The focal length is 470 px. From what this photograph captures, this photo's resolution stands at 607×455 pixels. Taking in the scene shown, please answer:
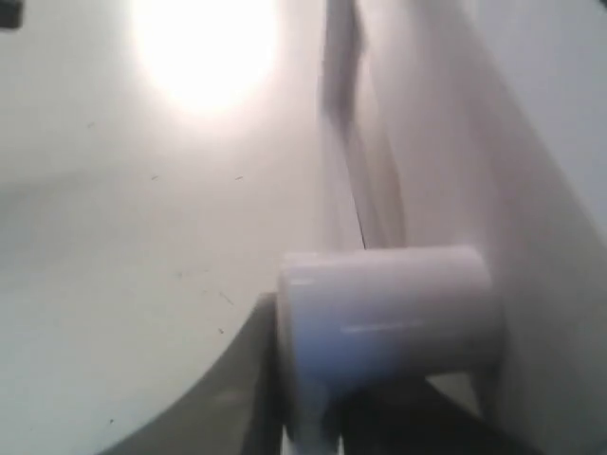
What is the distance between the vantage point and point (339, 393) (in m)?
0.076

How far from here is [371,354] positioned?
0.247 feet

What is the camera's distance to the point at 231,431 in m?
0.062

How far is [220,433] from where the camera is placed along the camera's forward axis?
0.061 m
